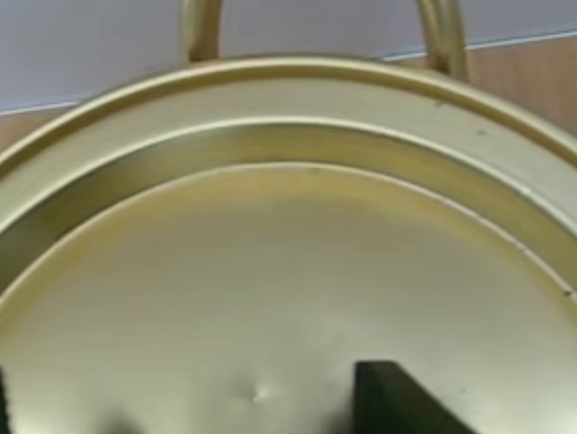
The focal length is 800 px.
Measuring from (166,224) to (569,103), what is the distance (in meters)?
0.124

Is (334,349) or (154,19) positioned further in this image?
(154,19)

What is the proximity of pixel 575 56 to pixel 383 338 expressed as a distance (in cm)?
12.3

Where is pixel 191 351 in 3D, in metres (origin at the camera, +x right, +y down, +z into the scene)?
(-0.016, 0.022, 0.132)

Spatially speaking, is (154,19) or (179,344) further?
(154,19)

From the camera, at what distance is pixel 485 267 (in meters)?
0.133

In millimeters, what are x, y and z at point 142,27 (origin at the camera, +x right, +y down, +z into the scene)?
(-39, -51, 212)

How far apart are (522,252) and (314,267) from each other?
0.035 metres

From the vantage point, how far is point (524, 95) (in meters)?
0.215

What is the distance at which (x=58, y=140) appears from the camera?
142 millimetres

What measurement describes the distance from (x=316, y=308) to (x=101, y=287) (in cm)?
3.9

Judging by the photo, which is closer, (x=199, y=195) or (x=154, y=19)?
(x=199, y=195)

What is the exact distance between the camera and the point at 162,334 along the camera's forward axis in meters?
0.135

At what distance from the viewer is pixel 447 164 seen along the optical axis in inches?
5.18

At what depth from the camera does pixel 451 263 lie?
0.441 feet

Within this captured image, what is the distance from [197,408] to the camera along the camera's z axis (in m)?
0.127

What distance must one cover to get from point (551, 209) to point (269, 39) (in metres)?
0.116

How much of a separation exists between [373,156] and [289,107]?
0.017 metres

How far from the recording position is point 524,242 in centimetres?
13.1

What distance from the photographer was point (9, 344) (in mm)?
140

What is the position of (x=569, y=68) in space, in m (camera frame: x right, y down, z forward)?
(0.076, -0.040, 0.216)
